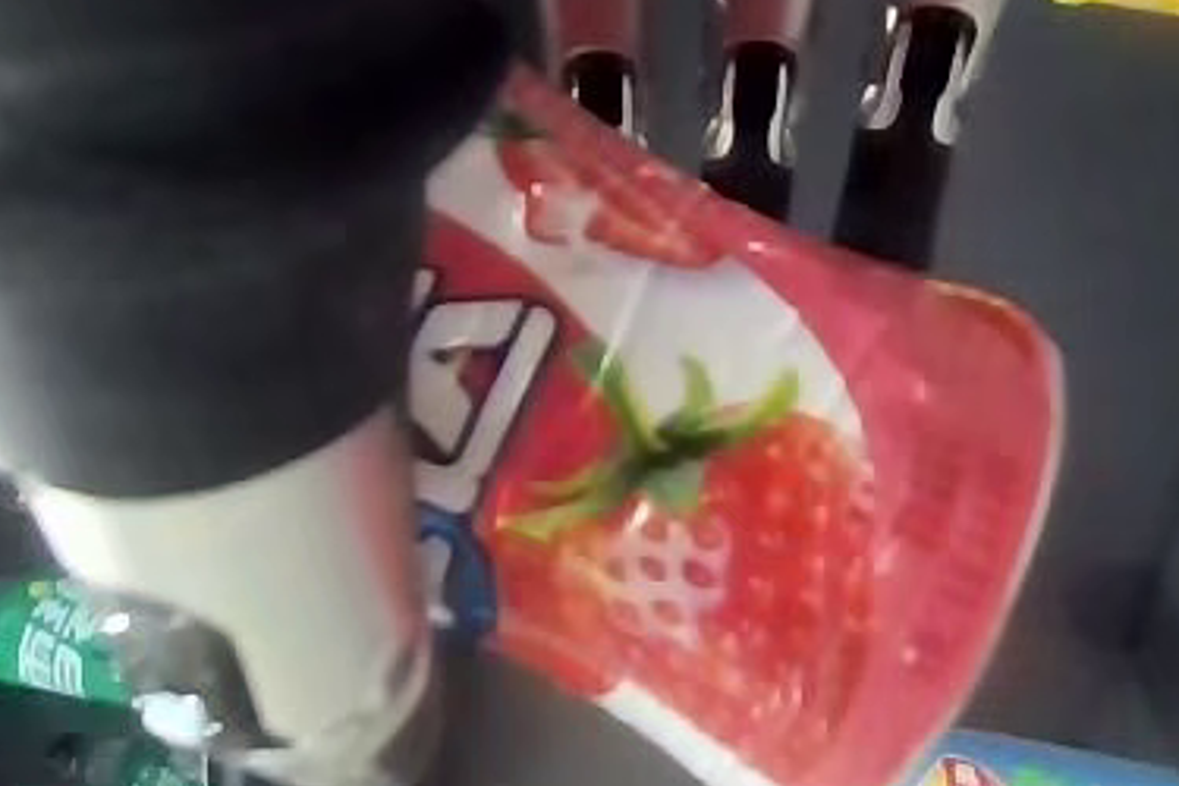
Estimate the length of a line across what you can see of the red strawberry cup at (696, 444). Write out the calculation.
Actual size ≈ 5.0 cm
Opposite edges: (579, 692), (796, 235)
Size in the image = √((796 − 579)² + (692 − 235)²) = 506 px
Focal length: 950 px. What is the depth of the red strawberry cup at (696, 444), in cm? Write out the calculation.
Distance = focal length × actual size ÷ size in the image = 950 × 5.0 ÷ 506 = 9.4 cm
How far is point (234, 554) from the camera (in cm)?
6.6
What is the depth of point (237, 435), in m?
0.061
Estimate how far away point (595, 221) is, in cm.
9.5
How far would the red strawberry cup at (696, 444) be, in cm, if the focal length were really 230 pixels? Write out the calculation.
Distance = focal length × actual size ÷ size in the image = 230 × 5.0 ÷ 506 = 2.3 cm
